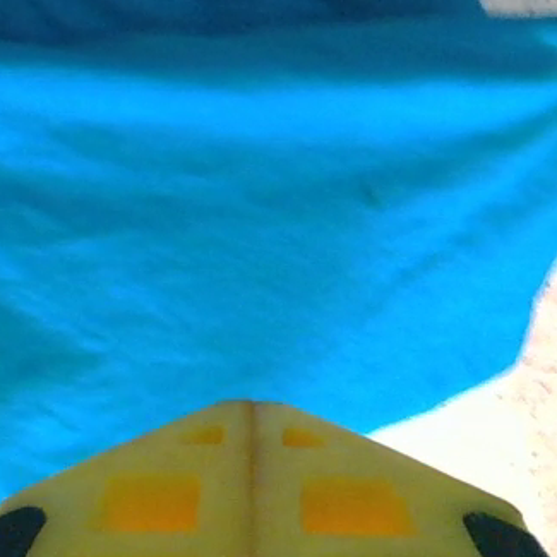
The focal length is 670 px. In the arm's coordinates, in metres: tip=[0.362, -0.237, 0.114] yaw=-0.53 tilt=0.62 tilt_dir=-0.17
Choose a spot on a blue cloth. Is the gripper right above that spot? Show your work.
Blue cloth: pixel (53, 187)
Spot straight below the gripper: (76, 276)
Error right in the picture ≈ -0.003 m
Error up in the picture ≈ 0.021 m
Picture right, in the arm's axes = (cos(yaw), sin(yaw)) = (cos(-0.53), sin(-0.53)) = (0.863, -0.506)
Picture up, in the arm's axes = (-sin(yaw), cos(yaw)) = (0.506, 0.863)
Move = error right × picture right + error up × picture up = -0.003 × (0.863, -0.506) + 0.021 × (0.506, 0.863) = (0.008, 0.020) m
New position = tip + move = (0.362, -0.237) + (0.008, 0.020) = (0.370, -0.217) m
Distance to move = √(0.008² + 0.020²) = 0.022 m
Lined up (within 0.02 m)? 0.022 ≥ 0.02, so no
